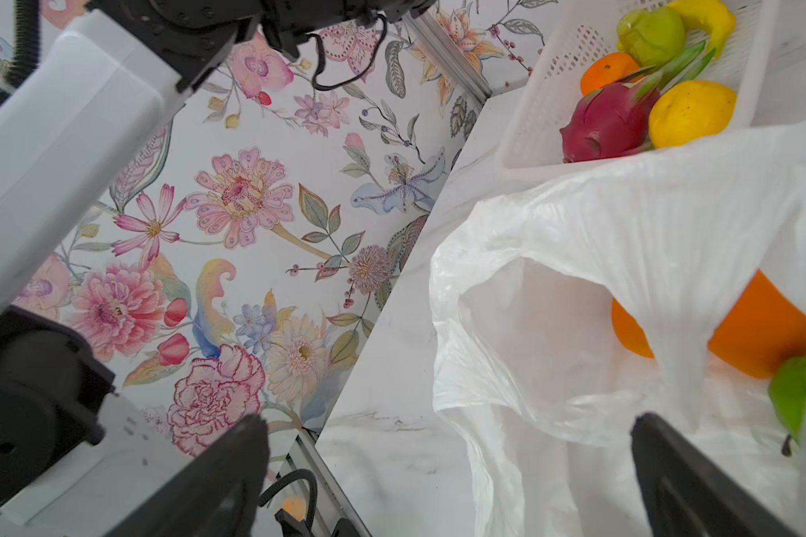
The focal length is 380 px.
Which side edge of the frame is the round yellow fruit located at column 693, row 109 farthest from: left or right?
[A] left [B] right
[A]
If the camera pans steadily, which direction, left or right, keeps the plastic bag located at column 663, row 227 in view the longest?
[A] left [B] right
[B]
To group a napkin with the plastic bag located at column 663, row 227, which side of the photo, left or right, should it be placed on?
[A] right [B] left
[A]
